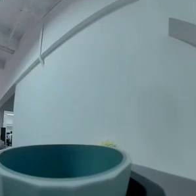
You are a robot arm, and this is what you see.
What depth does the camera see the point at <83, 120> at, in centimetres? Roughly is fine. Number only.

70

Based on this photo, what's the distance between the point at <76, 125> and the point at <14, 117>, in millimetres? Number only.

1372

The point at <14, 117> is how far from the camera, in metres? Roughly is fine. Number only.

1.27

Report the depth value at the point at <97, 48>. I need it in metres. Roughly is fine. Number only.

0.79

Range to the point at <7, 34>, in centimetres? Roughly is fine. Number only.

157

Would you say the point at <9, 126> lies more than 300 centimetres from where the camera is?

Yes

